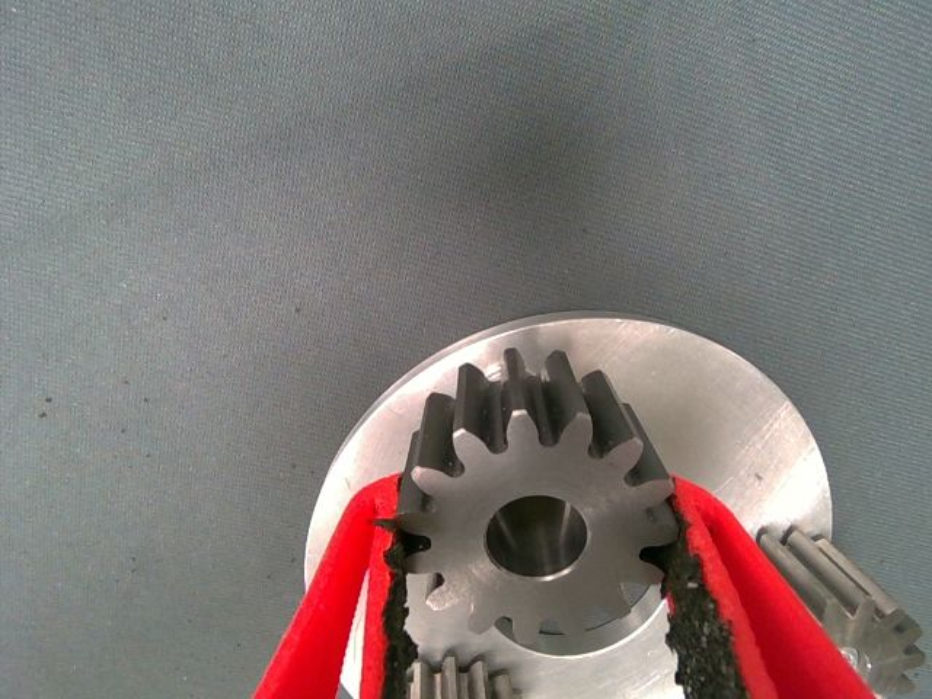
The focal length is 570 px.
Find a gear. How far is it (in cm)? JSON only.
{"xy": [535, 484], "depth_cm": 8.0}
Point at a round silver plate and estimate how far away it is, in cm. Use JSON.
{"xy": [723, 428], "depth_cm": 13.9}
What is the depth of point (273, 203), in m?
0.123
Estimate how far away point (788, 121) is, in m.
0.127
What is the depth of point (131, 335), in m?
0.128
